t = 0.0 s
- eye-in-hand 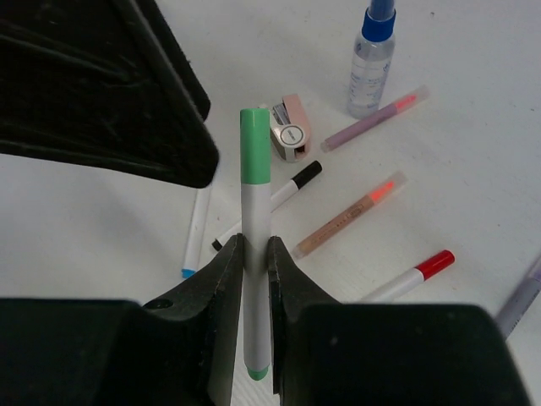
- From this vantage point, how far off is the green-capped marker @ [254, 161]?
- about 5.2 inches
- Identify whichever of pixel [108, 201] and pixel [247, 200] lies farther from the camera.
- pixel [108, 201]
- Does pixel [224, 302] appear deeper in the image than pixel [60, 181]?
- no
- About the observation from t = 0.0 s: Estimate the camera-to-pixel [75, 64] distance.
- about 3.0 inches
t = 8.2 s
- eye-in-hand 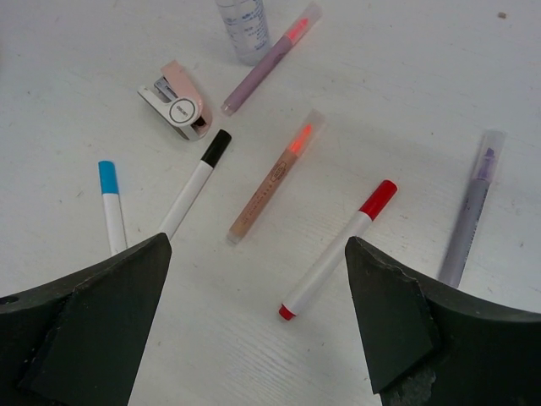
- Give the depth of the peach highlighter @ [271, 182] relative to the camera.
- about 9.8 inches
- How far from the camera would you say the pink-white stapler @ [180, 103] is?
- about 10.1 inches
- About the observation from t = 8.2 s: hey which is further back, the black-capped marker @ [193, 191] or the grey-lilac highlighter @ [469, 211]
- the black-capped marker
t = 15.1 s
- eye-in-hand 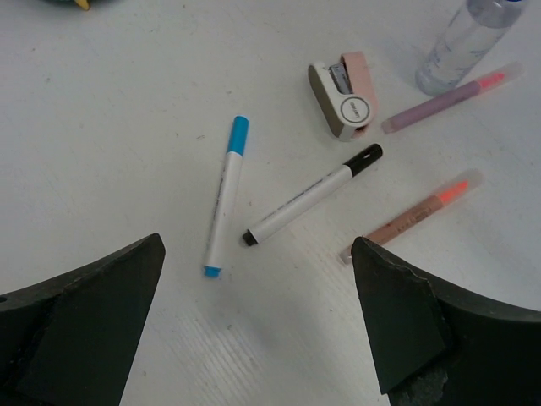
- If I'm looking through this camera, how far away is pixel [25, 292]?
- about 3.3 inches
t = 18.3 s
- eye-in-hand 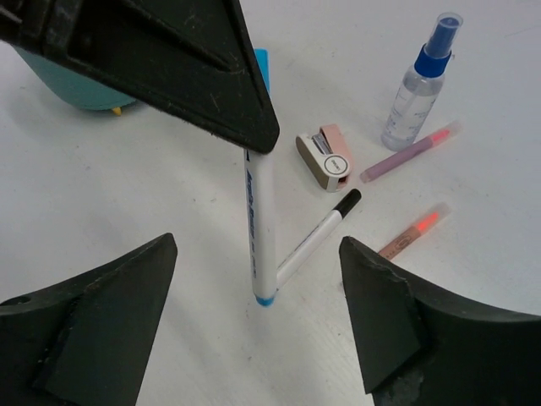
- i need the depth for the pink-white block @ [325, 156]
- about 11.9 inches
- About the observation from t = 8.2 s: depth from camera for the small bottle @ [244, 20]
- about 9.2 inches
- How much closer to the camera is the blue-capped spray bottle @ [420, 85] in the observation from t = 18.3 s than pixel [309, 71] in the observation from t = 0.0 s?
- 3.8 inches
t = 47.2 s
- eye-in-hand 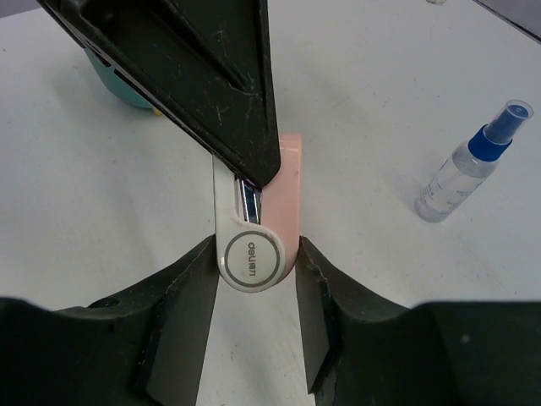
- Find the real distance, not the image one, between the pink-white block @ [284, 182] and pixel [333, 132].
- about 10.1 inches
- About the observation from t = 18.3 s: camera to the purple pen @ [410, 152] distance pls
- about 12.7 inches
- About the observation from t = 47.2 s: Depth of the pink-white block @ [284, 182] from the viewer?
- about 5.1 inches
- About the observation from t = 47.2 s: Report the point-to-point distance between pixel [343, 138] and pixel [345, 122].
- about 1.0 inches
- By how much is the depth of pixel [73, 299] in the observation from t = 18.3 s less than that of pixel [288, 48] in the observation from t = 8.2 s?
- 7.9 inches
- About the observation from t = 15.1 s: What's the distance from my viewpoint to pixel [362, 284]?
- about 5.4 inches
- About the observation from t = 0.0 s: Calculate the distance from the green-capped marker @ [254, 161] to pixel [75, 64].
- about 2.7 inches
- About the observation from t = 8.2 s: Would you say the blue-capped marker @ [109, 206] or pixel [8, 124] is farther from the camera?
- pixel [8, 124]
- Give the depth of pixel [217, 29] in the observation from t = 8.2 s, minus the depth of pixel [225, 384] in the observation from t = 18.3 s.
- 2.0 inches
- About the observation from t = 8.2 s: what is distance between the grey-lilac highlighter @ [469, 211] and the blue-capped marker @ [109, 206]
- about 10.7 inches
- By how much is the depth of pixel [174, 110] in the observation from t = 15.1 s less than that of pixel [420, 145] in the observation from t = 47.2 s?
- 3.6 inches
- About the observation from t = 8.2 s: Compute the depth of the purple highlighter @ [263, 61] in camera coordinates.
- about 10.8 inches
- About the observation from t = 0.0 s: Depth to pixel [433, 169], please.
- about 11.8 inches
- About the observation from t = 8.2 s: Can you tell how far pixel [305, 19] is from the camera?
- about 10.9 inches
